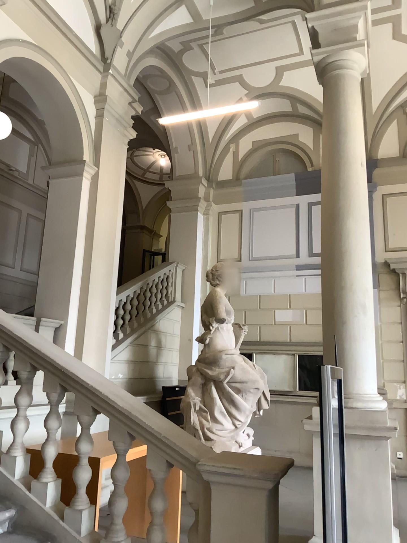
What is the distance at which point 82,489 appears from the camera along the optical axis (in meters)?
2.98

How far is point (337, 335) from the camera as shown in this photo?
191 inches

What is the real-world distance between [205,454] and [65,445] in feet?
5.88

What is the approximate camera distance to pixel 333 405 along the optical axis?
2789 mm

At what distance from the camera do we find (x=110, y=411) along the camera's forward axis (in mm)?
2777

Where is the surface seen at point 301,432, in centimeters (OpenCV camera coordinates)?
(101, 172, 466)

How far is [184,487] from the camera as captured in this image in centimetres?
256

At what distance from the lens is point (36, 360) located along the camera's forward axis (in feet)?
10.0

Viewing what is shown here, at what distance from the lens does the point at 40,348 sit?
308 centimetres

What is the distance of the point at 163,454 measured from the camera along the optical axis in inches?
103

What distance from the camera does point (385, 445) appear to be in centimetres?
435

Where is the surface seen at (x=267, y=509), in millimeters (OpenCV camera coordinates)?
(336, 1267, 2359)

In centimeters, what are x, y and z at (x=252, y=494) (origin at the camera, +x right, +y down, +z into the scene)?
(25, 117, 232)

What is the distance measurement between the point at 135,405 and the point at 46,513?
3.22 ft
